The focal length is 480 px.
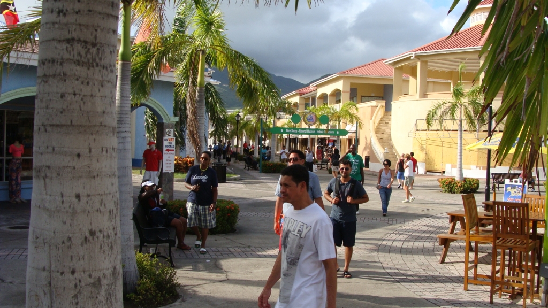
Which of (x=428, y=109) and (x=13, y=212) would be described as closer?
(x=13, y=212)

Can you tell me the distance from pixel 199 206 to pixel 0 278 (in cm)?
289

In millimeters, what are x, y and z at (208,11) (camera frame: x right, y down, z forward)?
(-1727, -3788, 12805)

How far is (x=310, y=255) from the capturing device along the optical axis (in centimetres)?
322

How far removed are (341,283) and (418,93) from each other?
28.3 meters

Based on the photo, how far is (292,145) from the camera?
5844 centimetres

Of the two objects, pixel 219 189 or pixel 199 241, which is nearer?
pixel 199 241

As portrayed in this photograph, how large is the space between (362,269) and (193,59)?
8.08 metres

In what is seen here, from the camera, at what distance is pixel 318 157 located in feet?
146

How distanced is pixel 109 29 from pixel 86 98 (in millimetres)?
504

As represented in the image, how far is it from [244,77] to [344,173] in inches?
291

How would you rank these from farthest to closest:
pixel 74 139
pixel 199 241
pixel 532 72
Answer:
pixel 199 241 → pixel 532 72 → pixel 74 139

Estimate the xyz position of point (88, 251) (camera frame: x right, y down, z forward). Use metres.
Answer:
(-1.12, 0.59, 2.91)

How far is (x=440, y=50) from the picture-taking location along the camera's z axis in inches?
1247

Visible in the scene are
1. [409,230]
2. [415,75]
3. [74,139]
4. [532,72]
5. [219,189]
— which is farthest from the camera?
[415,75]

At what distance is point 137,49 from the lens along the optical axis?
1162cm

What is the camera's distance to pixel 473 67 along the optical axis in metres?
37.2

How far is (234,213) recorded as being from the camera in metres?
9.60

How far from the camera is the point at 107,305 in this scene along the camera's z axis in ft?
9.86

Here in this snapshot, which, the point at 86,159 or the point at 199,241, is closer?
the point at 86,159

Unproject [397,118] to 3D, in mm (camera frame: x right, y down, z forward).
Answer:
(8664, -2489, 33719)

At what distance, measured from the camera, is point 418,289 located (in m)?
6.26

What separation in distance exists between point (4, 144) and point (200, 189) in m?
8.34
